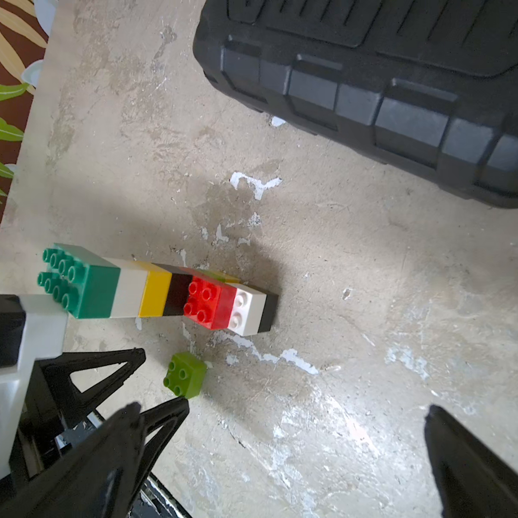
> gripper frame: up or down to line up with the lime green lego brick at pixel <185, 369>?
down
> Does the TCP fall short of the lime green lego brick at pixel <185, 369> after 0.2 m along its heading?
no
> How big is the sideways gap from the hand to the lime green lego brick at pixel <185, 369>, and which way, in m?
left 0.090 m
